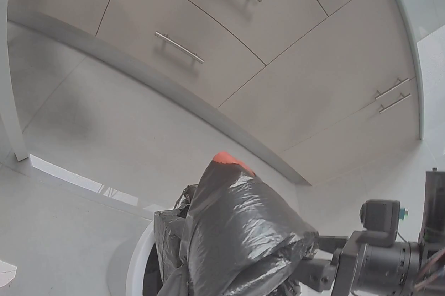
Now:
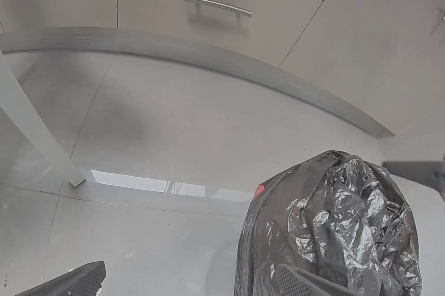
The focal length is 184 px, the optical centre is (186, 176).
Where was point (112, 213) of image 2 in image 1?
[43, 190]
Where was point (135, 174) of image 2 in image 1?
[71, 164]
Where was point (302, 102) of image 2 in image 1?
[232, 141]
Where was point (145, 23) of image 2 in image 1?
[119, 41]
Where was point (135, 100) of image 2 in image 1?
[89, 102]
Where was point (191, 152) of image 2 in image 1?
[122, 158]
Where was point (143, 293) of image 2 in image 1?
[55, 263]
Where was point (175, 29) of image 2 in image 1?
[141, 54]
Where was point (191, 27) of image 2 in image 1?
[154, 56]
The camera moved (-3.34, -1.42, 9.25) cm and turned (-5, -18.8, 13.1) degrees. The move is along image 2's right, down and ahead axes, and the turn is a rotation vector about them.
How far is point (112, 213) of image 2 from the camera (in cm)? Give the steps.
In image 1: (43, 190)
Lens distortion: too large to triangulate
Depth by eye ≈ 31.9 cm
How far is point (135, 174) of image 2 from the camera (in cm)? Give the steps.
In image 1: (71, 164)
Lens distortion: too large to triangulate
Depth by eye ≈ 35.9 cm
